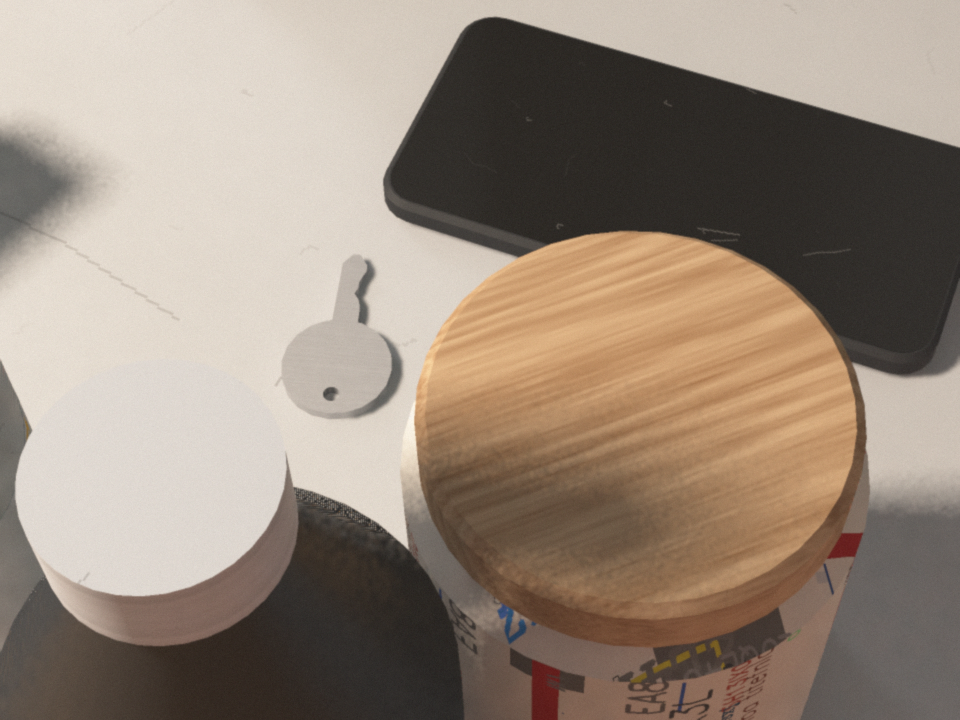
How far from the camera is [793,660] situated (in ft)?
1.077

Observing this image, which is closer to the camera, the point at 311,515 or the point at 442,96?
the point at 311,515

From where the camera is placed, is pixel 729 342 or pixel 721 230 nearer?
pixel 729 342

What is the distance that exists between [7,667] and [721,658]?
0.121 m

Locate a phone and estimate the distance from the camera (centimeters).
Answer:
[690, 168], 47.3 centimeters

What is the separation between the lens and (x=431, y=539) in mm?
323

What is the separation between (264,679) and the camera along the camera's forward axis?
22.2 centimetres

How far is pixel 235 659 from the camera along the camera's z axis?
8.59 inches

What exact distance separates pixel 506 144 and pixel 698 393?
17.4 centimetres

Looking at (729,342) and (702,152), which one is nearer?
(729,342)

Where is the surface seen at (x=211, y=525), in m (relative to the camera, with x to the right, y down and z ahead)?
(-0.029, 0.018, 0.201)

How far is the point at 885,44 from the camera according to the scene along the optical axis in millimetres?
505

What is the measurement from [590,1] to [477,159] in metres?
0.070

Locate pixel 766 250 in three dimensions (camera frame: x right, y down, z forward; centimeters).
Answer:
(7.1, -2.7, 45.8)

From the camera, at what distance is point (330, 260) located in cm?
46.9

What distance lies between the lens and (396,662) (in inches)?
9.50

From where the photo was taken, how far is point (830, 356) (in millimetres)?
321

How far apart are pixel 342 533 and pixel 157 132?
27.2 cm
